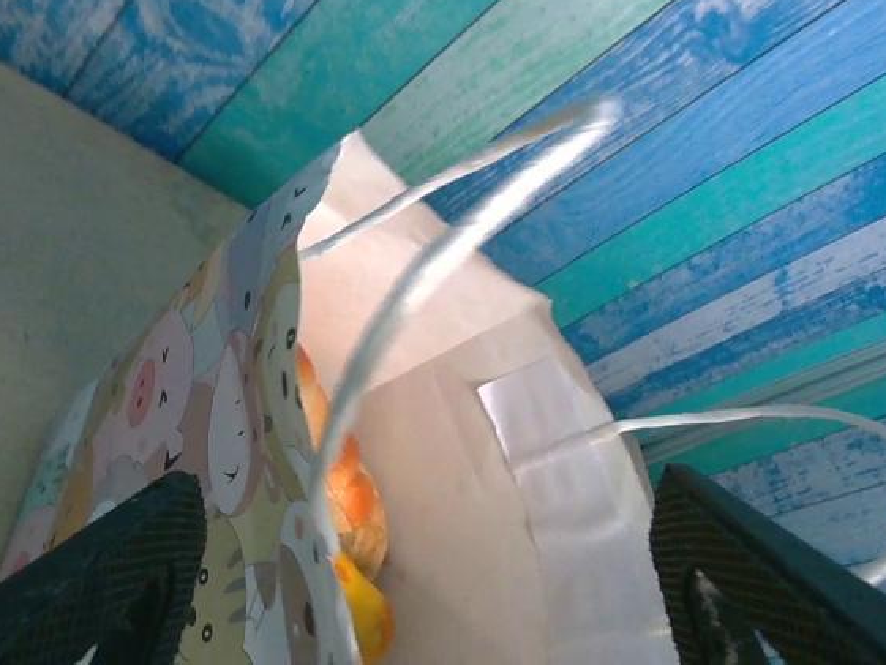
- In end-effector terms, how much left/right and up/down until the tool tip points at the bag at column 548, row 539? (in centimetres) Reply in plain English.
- 4.8 cm right and 12.6 cm down should do it.
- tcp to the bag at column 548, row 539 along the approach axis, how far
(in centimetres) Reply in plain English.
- Roughly 10.1 cm ahead of the tips.
